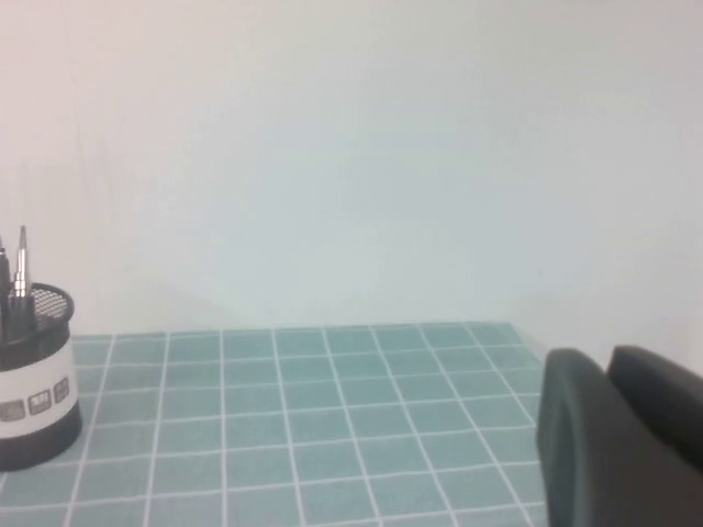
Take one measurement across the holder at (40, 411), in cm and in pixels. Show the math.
Real size ≈ 12.3 cm
Edge pixels: (41, 283), (41, 462)
Apparent size = 462 - 283 = 179 px
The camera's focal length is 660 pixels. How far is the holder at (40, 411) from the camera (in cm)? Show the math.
Depth = focal length × real size / apparent size = 660 × 12.3 / 179 = 45.4 cm
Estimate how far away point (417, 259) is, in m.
0.62
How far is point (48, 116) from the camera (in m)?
0.52
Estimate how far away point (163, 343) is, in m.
0.59
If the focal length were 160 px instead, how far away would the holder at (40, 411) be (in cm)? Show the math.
Depth = focal length × real size / apparent size = 160 × 12.3 / 179 = 11.0 cm
